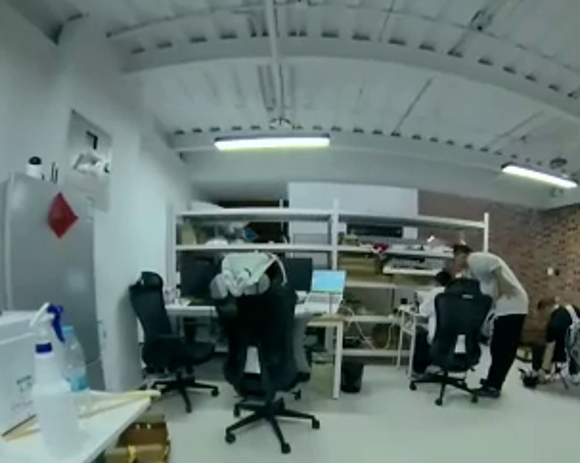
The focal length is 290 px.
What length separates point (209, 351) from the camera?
2.100m

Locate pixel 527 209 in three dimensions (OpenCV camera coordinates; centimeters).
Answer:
(389.4, -62.6, 420.2)

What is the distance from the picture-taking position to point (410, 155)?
11.436 feet

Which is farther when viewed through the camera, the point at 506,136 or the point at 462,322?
the point at 506,136

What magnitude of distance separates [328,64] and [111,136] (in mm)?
1646

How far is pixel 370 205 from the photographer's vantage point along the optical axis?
556.9cm

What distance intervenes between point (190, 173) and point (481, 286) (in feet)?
11.982

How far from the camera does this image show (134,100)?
2.260 meters

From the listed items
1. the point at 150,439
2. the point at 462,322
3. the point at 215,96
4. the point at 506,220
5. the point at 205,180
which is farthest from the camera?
the point at 506,220

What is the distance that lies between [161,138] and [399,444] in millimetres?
3686

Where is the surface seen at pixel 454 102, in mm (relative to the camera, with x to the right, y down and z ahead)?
(1525, -1311, 2627)

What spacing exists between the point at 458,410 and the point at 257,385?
68.94 inches

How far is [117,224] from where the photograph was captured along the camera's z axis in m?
1.998

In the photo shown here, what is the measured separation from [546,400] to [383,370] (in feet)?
5.707

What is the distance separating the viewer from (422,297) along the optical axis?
9.107 feet

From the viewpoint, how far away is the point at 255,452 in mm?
1336

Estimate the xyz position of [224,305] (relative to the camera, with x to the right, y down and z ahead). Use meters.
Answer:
(-0.369, 0.403, 1.564)

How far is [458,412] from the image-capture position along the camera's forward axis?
71.63 inches

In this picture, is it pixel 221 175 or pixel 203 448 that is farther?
pixel 221 175

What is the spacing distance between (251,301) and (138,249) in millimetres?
1637

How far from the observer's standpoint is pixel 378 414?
5.998ft

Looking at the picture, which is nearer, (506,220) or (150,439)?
(150,439)

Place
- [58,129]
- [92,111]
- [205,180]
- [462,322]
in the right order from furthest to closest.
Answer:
[205,180] > [462,322] > [92,111] > [58,129]
